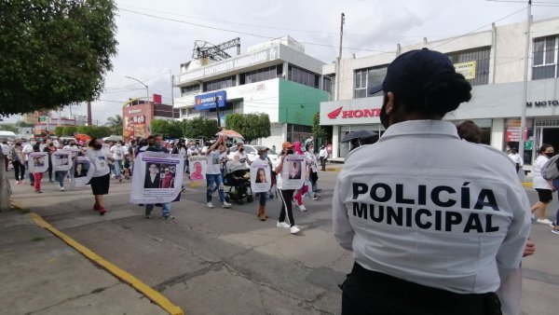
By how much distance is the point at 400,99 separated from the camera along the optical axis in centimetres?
145

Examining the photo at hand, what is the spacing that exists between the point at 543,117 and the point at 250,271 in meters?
19.7

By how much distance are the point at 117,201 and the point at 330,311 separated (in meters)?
7.86

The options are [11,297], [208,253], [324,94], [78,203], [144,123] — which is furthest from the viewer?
[144,123]

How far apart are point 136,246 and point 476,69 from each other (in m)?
21.8

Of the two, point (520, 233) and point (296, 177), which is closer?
point (520, 233)

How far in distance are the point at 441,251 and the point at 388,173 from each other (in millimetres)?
364

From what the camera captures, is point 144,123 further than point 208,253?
Yes

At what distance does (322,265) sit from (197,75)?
43.1m

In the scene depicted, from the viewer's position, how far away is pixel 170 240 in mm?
5805

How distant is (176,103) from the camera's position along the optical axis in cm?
4891

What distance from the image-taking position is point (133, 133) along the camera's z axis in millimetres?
58562

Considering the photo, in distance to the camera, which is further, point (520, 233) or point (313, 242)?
point (313, 242)

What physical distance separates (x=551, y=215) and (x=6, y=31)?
12.2m

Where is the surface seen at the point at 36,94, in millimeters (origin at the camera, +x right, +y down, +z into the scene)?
(-4612, -1195, 6117)

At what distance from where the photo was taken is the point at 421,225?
1320 millimetres

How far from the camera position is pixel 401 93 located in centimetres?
142

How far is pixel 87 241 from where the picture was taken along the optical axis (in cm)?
571

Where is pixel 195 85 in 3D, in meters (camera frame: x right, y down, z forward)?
(-12.38, -10.60, 47.25)

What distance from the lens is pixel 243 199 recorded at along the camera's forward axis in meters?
10.0

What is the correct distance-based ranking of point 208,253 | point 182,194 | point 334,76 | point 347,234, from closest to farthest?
point 347,234, point 208,253, point 182,194, point 334,76

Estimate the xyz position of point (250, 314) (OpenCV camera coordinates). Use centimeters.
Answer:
(-31, 166, 341)

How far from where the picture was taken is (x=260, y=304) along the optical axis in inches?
143
